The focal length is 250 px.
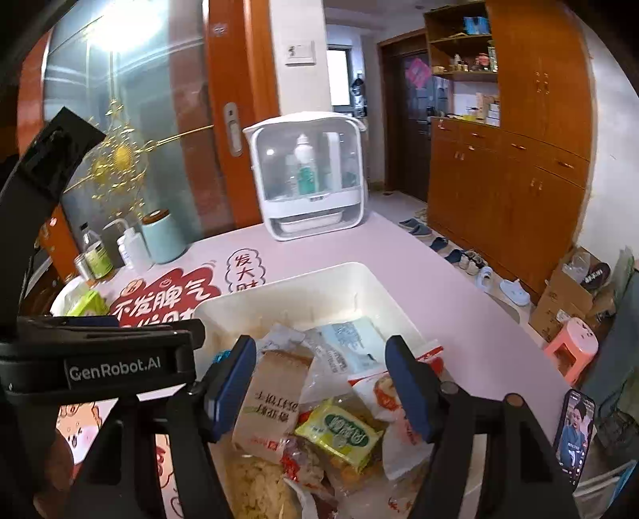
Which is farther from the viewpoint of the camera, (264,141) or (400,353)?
(264,141)

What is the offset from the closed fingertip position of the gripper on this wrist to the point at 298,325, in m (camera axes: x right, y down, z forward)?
(-0.035, 0.042, 0.240)

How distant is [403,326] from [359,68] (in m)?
3.497

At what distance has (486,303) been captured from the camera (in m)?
0.364

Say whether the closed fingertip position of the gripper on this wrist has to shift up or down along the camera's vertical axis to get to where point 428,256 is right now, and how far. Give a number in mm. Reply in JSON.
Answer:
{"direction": "up", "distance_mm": 78}

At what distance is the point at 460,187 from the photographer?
164.0 cm

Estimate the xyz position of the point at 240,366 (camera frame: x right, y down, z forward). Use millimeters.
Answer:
(-35, 40, 98)

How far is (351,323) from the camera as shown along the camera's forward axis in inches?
13.00

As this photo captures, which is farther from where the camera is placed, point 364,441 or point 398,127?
point 398,127

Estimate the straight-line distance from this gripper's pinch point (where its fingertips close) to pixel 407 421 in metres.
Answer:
0.105

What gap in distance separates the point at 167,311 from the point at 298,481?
41.4cm

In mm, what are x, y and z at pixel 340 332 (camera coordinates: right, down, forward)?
(26, 75, 315)

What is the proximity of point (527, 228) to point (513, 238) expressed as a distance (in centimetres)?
14.5

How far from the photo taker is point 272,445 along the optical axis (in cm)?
18.9

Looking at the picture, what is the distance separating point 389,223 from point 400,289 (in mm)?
276

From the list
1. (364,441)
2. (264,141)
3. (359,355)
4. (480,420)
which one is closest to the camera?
(480,420)

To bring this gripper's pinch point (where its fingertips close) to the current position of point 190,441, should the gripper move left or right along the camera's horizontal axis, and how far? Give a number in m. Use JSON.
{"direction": "left", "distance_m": 0.040}

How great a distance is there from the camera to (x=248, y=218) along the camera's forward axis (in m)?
0.723

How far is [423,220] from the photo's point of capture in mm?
2282

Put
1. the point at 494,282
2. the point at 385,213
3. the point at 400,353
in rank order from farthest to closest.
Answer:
the point at 385,213 > the point at 494,282 > the point at 400,353

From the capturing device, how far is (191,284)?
495 mm

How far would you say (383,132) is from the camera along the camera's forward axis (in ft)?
8.921

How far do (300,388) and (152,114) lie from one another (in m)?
0.771

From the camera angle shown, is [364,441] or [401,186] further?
[401,186]

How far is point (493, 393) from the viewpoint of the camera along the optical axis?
23.4cm

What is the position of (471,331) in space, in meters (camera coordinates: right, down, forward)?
(0.237, 0.088, 0.325)

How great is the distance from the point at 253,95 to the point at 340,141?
29.4cm
